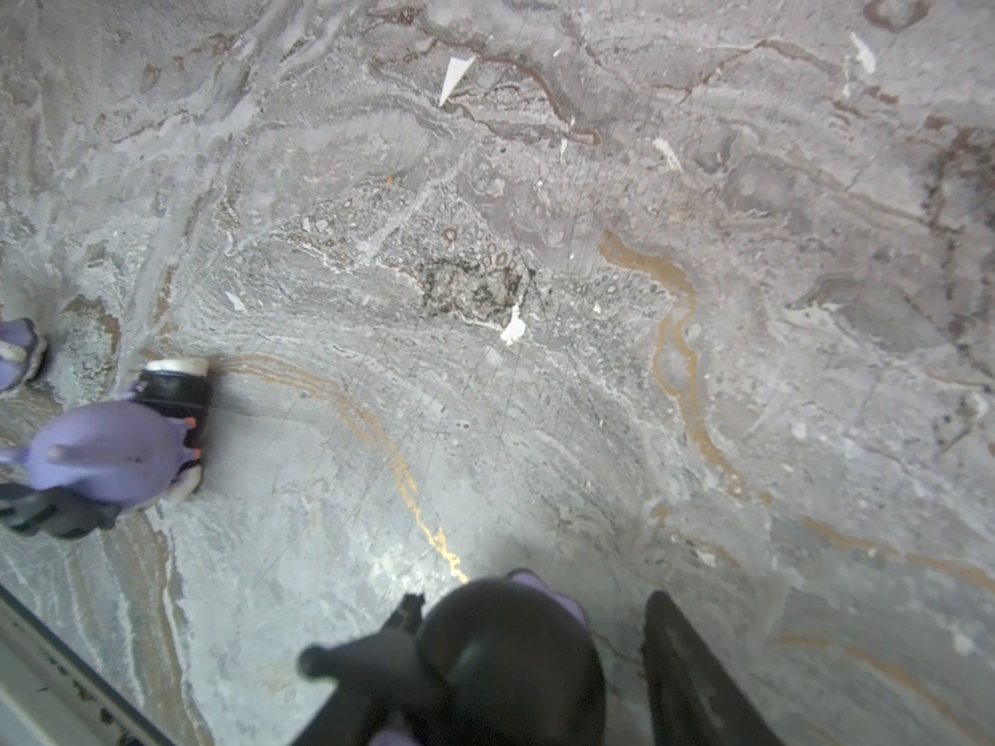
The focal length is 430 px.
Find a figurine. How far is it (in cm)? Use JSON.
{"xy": [113, 458], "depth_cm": 12.0}
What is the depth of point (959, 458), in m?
0.09
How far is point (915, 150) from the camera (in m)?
0.11
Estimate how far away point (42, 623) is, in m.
0.16
